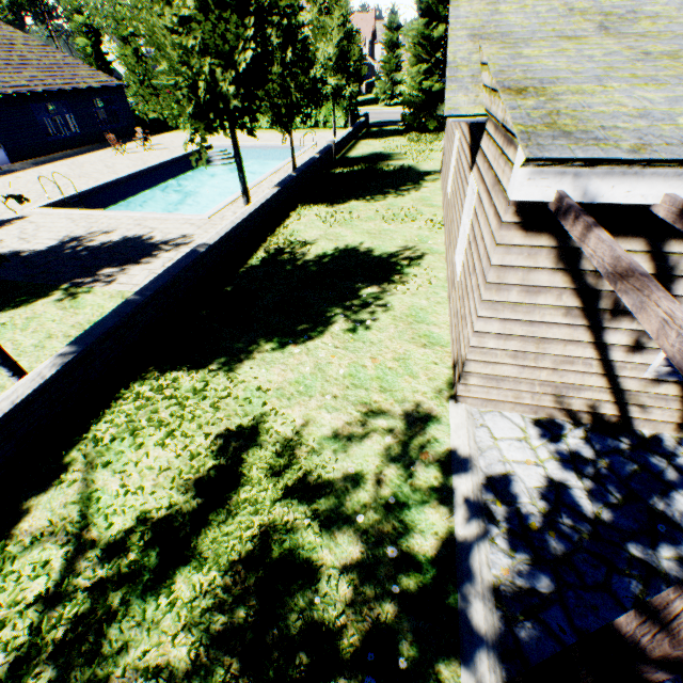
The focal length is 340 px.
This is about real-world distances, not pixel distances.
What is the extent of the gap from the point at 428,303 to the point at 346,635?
19.2 feet

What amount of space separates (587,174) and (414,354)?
3.79 meters

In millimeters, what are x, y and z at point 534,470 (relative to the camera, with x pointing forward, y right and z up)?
(4344, 2450, -1636)

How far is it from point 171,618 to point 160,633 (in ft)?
0.42

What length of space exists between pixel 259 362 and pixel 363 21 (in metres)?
96.6

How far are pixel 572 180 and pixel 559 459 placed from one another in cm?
342

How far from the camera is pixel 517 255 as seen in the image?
3.63 meters

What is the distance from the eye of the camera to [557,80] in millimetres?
4168

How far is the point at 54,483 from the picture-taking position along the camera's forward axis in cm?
441

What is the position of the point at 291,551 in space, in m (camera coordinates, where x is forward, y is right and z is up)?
(3.70, -0.54, -2.27)

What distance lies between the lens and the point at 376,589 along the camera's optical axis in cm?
334

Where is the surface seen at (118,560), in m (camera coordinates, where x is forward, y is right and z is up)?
(3.69, -2.40, -2.37)

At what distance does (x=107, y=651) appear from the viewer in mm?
3107

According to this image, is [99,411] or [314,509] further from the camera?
[99,411]

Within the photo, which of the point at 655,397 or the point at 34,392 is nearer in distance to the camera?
the point at 655,397

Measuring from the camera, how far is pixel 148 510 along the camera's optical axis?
404cm

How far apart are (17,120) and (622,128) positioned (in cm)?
3147

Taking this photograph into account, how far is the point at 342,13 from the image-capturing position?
18.5 meters

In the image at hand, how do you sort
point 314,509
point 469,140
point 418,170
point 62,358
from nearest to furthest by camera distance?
point 314,509 → point 62,358 → point 469,140 → point 418,170

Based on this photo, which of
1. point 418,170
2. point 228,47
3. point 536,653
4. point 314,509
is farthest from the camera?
point 418,170

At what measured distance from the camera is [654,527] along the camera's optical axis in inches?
148

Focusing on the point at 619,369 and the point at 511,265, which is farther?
the point at 619,369

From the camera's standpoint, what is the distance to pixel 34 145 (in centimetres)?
2236
